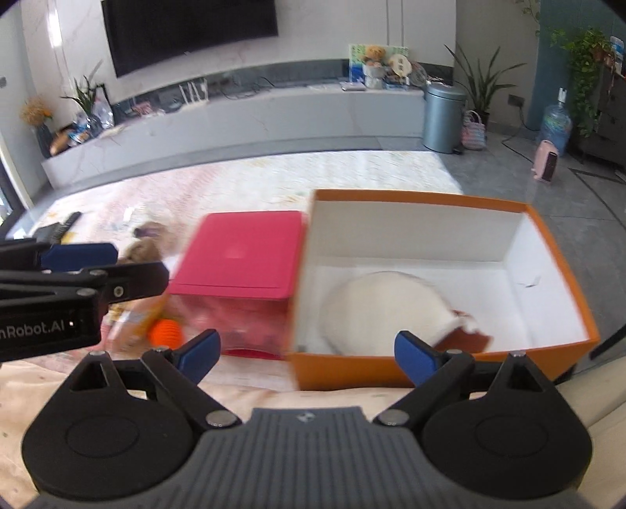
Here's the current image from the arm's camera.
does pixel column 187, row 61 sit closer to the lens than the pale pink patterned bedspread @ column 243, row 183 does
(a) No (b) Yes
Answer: a
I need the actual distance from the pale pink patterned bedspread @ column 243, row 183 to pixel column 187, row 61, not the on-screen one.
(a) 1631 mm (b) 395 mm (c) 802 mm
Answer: a
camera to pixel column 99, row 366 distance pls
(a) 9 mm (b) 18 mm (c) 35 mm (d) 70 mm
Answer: d
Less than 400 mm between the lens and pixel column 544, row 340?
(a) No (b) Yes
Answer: b
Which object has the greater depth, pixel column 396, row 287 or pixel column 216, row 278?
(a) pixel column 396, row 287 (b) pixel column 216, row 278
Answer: a
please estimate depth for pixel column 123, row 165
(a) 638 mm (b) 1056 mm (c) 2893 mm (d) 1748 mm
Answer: d
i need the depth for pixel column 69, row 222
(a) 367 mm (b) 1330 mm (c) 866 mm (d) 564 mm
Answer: d
